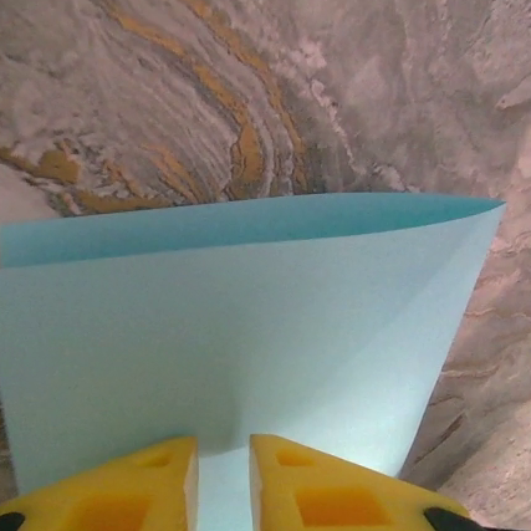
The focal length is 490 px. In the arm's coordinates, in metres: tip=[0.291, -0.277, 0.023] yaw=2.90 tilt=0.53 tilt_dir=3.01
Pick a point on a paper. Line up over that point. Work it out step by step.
Paper: pixel (295, 317)
Spot straight below the gripper: (205, 442)
Gap right in the picture ≈ 0.020 m
Gap up in the picture ≈ 0.023 m
Picture right, in the arm's axes = (cos(yaw), sin(yaw)) = (cos(2.90), sin(2.90)) = (-0.971, 0.239)
Picture up, in the arm's axes = (-sin(yaw), cos(yaw)) = (-0.239, -0.971)
Move = gap right × picture right + gap up × picture up = 0.020 × (-0.971, 0.239) + 0.023 × (-0.239, -0.971) = (-0.025, -0.018) m
Target = tip + move = (0.291, -0.277) + (-0.025, -0.018) = (0.266, -0.295) m
Length of the move = √((-0.025)² + (-0.018)²) = 0.031 m
Lined up already (within 0.02 m)? 0.031 ≥ 0.02, so no
